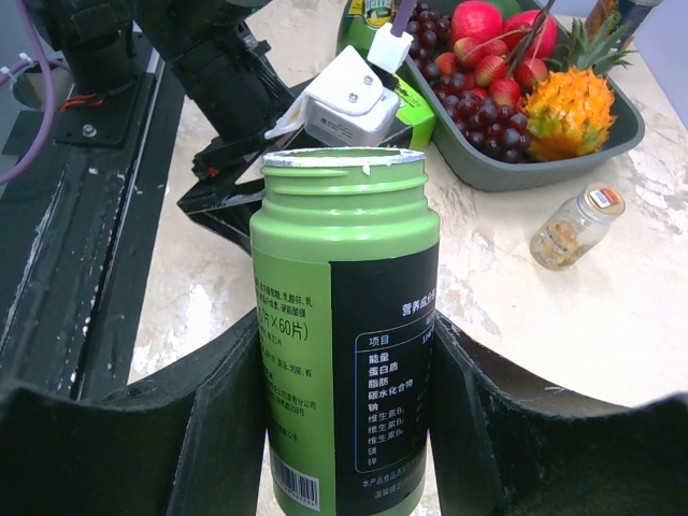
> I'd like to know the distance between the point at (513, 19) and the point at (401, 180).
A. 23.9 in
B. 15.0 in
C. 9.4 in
A
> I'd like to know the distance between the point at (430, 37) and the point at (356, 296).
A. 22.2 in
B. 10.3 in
A
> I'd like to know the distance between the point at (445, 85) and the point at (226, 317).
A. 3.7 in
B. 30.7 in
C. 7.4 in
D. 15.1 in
D
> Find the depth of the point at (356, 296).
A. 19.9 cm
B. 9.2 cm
B
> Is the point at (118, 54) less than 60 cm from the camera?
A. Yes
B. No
A
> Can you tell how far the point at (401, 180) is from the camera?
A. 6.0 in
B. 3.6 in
B
